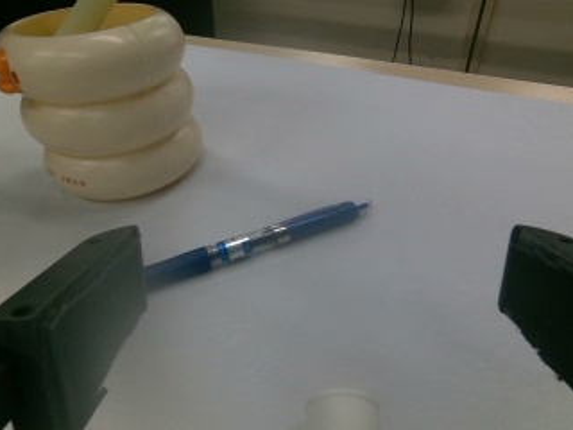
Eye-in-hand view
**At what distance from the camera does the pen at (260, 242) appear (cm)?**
20.2

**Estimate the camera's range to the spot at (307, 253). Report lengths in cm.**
20.5

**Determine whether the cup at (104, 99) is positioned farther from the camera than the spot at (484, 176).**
no

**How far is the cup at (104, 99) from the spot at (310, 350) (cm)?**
16.3

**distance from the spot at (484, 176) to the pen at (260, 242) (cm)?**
15.5

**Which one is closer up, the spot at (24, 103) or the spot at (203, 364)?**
spot at (203, 364)

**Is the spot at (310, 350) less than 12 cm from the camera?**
no

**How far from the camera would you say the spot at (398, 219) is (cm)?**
22.3

